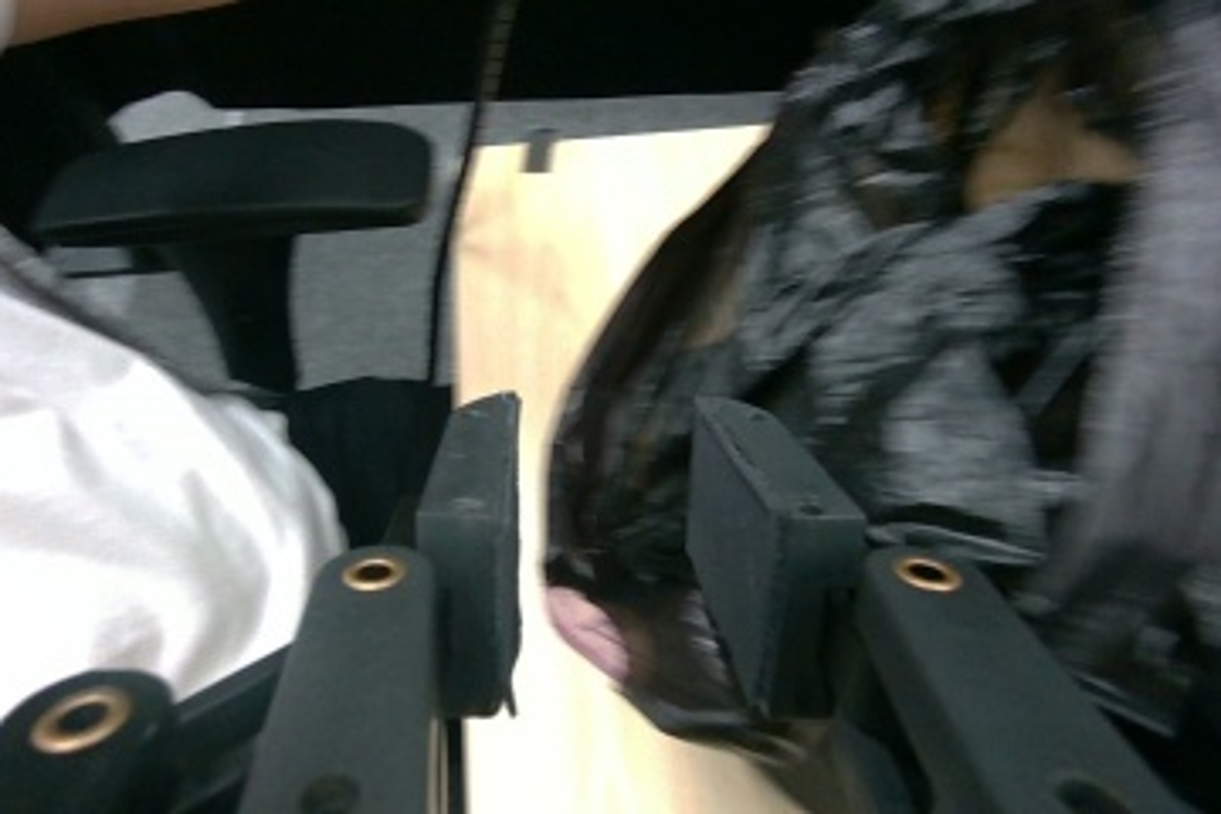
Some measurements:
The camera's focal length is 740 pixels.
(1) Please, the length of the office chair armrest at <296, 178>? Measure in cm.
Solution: 25.5 centimetres
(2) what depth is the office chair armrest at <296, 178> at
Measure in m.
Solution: 0.470 metres
